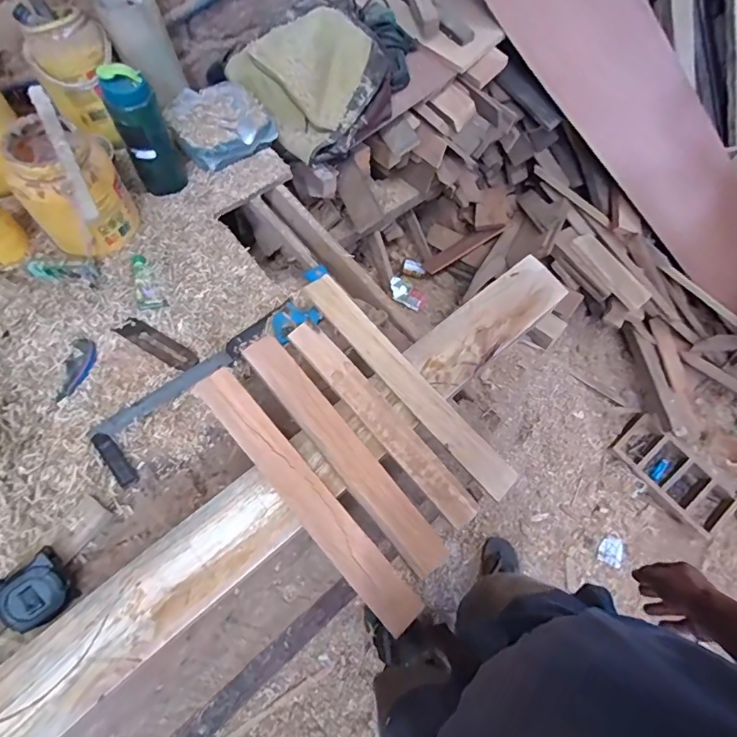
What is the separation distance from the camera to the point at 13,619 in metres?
0.586

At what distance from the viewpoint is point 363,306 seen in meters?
0.855

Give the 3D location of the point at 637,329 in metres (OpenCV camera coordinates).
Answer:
(0.879, -0.129, 1.466)

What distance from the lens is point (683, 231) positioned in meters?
1.662

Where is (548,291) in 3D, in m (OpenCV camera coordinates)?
(0.318, -0.136, 0.793)

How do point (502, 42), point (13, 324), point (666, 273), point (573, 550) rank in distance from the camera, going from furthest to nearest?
point (666, 273), point (573, 550), point (502, 42), point (13, 324)

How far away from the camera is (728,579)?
1.366 metres

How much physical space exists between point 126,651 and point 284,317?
1.804ft

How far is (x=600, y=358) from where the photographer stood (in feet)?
5.290

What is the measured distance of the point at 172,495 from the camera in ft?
2.314

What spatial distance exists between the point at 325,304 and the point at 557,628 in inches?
21.54

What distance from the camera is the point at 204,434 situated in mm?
746

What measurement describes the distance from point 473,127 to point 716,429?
1.304m

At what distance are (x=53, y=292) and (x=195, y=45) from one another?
77.7cm

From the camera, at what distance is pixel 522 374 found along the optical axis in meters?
1.393

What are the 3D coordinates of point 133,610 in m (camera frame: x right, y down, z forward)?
(-0.293, 0.301, 0.559)

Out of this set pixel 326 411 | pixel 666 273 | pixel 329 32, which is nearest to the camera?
pixel 326 411

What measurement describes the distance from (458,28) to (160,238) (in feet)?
3.150

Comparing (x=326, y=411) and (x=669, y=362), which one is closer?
(x=326, y=411)

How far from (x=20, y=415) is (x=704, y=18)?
225.8 cm

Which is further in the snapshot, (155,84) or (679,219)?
(679,219)

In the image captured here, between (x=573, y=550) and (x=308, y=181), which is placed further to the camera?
(x=573, y=550)

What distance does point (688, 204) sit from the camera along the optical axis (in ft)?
5.377
